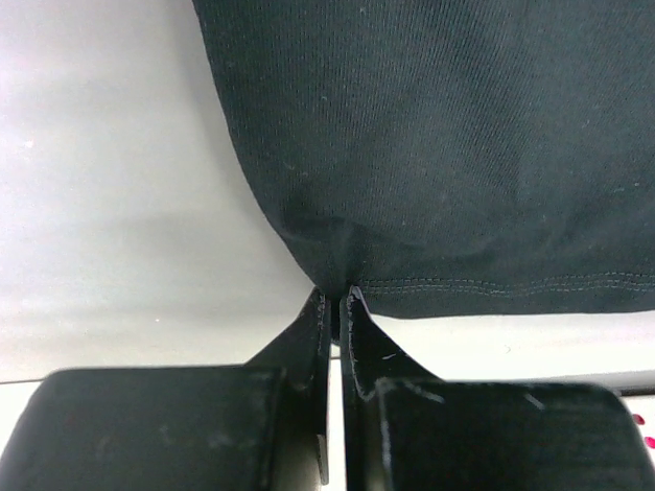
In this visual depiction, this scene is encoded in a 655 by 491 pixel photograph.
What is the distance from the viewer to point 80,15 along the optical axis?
8.1 centimetres

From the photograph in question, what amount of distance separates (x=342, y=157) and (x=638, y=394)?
22.3cm

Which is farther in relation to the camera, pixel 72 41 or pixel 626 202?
pixel 626 202

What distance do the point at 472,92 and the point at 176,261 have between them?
0.10 metres

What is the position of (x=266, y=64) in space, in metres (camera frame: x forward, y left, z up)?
(0.089, 0.013, 0.040)

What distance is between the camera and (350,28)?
0.08 meters

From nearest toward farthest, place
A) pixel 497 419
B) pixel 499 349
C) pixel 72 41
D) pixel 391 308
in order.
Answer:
pixel 497 419 → pixel 72 41 → pixel 391 308 → pixel 499 349

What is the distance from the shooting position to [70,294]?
151 mm

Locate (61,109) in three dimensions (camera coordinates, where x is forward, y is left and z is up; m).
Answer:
(0.096, 0.063, 0.032)

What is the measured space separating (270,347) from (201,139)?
2.12 inches

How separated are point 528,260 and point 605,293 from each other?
0.04 metres

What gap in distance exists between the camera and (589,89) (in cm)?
9.4

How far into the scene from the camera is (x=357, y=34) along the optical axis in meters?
0.09

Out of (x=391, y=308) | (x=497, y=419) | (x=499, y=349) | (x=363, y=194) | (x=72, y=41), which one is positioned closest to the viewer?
(x=497, y=419)

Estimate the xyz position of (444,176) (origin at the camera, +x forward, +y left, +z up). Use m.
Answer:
(0.111, -0.032, 0.019)

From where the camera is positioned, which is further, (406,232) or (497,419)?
(406,232)

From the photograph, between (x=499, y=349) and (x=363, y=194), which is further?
(x=499, y=349)

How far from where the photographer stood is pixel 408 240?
0.13 m

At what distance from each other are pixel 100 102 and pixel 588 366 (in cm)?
23.0

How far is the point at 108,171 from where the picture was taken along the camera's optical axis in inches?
4.31

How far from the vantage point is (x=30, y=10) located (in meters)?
0.08

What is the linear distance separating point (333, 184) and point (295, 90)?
0.03 m

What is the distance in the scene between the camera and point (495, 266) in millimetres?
139
